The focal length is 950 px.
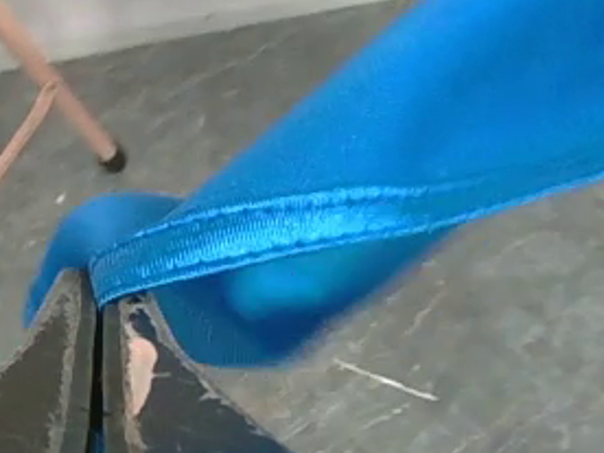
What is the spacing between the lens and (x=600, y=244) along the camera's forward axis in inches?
29.69

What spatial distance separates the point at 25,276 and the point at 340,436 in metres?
0.230

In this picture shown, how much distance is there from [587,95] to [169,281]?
89mm

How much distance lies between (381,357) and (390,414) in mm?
39

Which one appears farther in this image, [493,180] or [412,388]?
[412,388]

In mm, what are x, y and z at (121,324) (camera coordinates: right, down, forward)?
(-22, 12, 115)

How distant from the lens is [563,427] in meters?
0.668

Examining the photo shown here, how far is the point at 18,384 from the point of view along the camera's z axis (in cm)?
9.4

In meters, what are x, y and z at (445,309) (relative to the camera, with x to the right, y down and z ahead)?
(0.095, 0.057, 0.690)

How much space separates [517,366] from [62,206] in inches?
12.96

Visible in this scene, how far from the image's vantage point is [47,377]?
0.097 m

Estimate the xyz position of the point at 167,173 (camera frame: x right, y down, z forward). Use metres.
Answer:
(-0.100, -0.039, 0.692)

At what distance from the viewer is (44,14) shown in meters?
0.705

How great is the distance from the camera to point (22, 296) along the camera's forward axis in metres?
0.610

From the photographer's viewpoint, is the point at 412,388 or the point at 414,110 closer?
the point at 414,110

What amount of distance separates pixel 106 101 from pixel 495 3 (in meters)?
0.579

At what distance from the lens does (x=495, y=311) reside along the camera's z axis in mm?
701

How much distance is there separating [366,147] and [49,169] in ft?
1.813

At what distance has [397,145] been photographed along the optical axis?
15.4 centimetres

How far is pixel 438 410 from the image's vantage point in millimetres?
651
